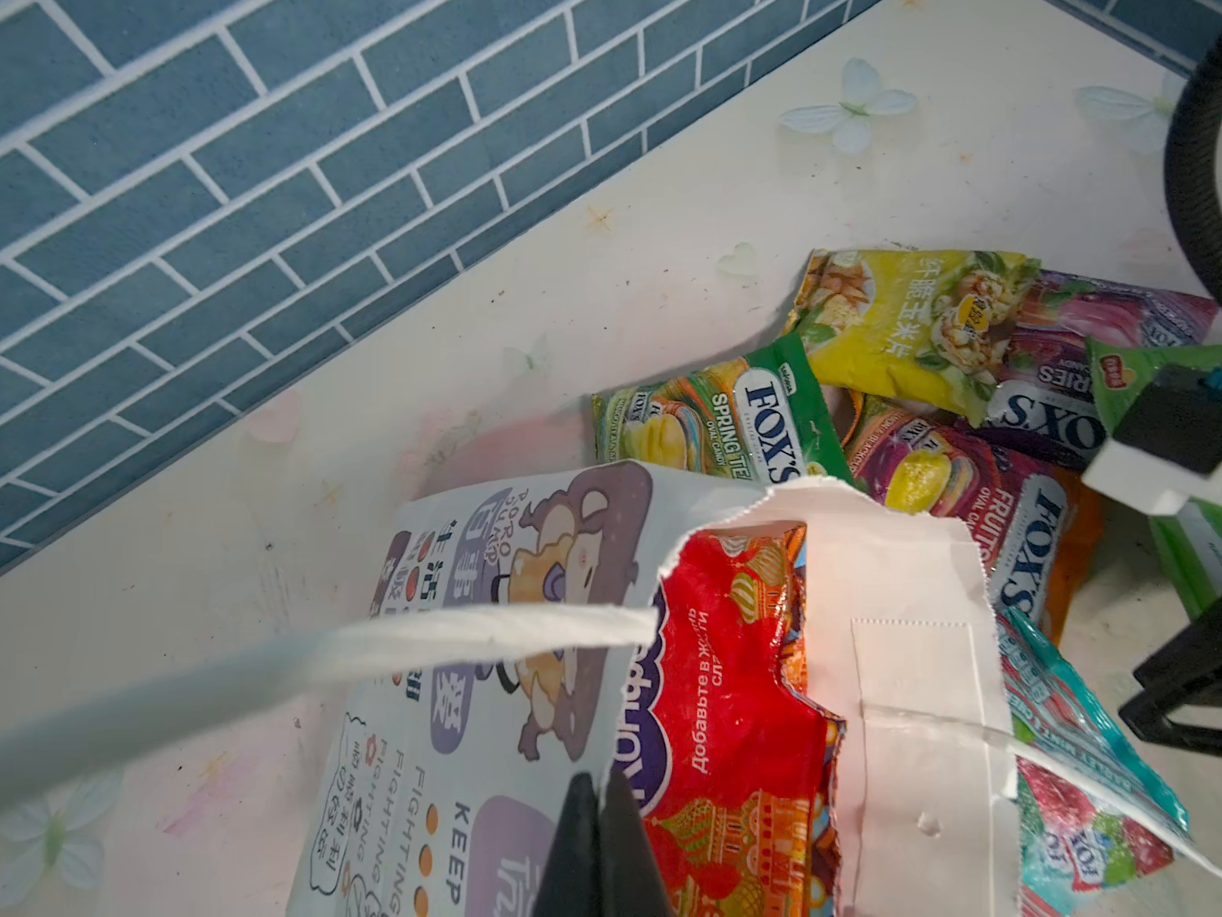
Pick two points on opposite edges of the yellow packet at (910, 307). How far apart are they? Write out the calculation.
Real span ≈ 11.1 cm
Edge pixels: (886, 397), (925, 251)
Span in the image = sqrt((925 - 886)^2 + (397 - 251)^2) = 151 px
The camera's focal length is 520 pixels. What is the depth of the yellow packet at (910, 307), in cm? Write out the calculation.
Depth = focal length * real span / span in the image = 520 * 11.1 / 151 = 38.2 cm
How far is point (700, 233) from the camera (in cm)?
46.8
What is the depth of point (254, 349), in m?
0.466
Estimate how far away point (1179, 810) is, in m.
0.260
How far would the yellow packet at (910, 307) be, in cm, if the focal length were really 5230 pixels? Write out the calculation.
Depth = focal length * real span / span in the image = 5230 * 11.1 / 151 = 384.5 cm
